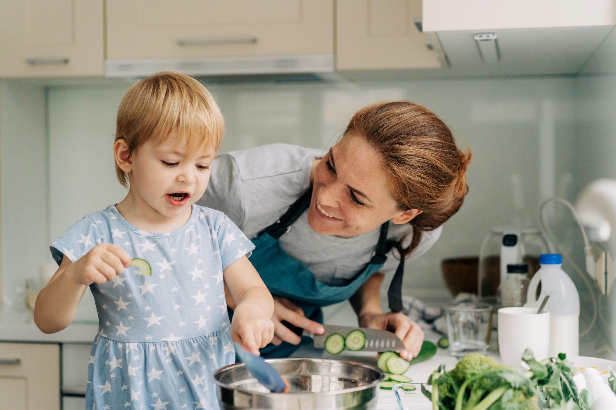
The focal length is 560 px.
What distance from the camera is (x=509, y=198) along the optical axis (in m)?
1.82

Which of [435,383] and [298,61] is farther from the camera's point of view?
[298,61]

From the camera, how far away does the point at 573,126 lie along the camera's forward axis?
1763mm

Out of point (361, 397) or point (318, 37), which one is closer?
point (361, 397)

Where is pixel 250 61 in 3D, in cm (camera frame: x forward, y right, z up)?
(163, -17, 42)

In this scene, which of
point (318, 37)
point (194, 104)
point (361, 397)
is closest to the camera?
point (361, 397)

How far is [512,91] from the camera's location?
1.81 metres

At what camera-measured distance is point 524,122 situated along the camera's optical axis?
1.80 metres

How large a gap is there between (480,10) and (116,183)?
148 cm

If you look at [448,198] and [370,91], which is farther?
[370,91]

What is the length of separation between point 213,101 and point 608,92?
0.89 meters

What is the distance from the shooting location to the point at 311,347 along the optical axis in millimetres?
1342

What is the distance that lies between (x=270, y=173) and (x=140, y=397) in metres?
0.53

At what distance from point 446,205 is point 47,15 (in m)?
1.36

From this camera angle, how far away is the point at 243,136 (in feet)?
6.53

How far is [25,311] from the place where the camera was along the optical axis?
1.72m

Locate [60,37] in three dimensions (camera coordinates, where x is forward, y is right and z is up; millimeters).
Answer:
(1713, -757, 514)

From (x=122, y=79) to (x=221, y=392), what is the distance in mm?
1404

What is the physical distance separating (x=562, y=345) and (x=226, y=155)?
0.82 meters

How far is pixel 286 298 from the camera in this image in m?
1.36

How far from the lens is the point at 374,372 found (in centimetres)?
68

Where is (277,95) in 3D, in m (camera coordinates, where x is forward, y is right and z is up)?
(1.97, -0.11, 0.39)

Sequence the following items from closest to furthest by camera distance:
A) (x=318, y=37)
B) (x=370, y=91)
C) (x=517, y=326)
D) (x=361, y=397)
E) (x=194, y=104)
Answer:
1. (x=361, y=397)
2. (x=194, y=104)
3. (x=517, y=326)
4. (x=318, y=37)
5. (x=370, y=91)
